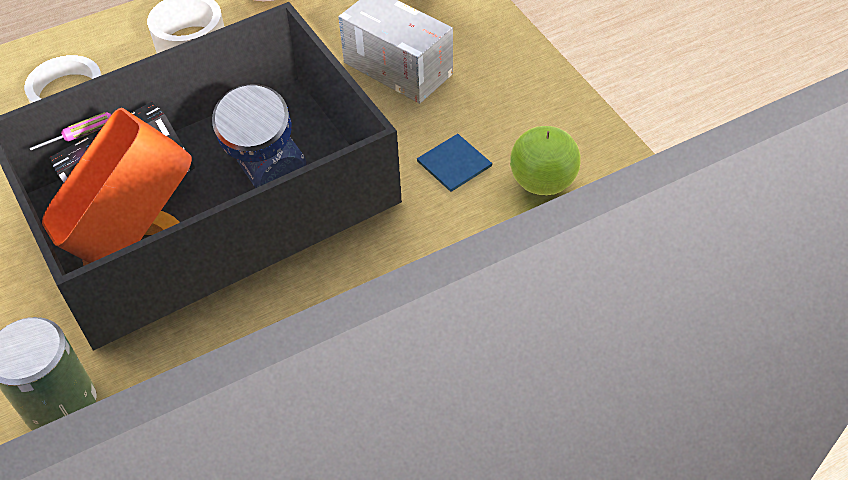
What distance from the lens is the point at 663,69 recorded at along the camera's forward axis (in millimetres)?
2611

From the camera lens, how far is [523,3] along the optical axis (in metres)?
2.793

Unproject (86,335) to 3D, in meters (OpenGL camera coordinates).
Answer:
(-0.349, -0.099, -1.019)

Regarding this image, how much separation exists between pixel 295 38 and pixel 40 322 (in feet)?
1.568

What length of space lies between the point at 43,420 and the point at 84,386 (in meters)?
0.048

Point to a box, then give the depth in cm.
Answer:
(397,46), 120.7 cm

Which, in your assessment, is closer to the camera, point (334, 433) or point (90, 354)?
point (334, 433)

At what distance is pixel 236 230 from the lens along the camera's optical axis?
1.032 meters

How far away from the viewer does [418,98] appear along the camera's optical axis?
1.249m

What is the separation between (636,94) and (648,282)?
207.2 centimetres

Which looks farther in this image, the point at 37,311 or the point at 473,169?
the point at 473,169

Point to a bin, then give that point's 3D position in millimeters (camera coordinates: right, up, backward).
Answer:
(120, 194), at (-306, 46, -992)

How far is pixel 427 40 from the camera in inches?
47.70

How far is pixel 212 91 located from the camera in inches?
48.10

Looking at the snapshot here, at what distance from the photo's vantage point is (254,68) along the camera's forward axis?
48.54 inches

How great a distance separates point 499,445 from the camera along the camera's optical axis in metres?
0.633

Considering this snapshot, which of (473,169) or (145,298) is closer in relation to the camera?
(145,298)

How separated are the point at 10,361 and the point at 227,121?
0.345m

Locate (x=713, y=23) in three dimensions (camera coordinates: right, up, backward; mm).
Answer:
(800, 598, -2719)
